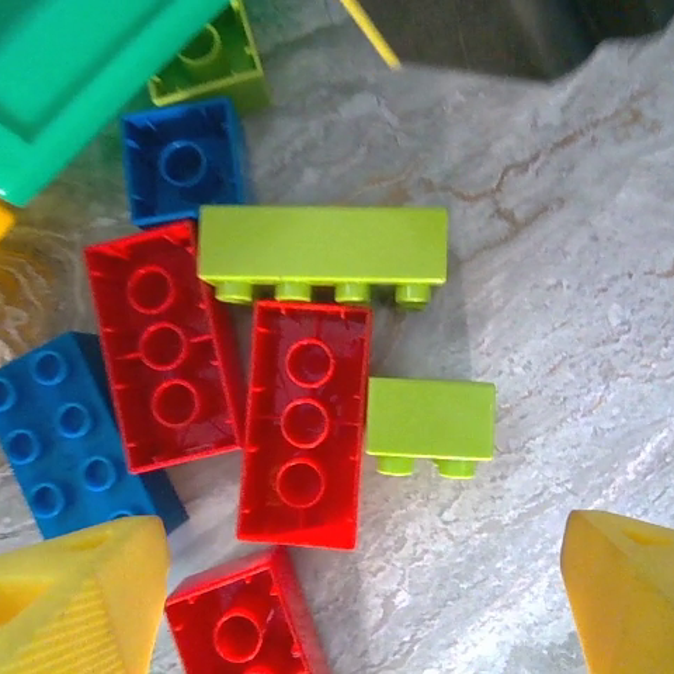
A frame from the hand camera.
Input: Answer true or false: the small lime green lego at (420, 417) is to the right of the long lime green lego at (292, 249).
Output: true
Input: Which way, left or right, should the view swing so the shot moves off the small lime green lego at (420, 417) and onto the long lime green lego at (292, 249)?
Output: left
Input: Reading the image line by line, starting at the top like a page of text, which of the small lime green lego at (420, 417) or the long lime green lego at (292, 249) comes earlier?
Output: the long lime green lego
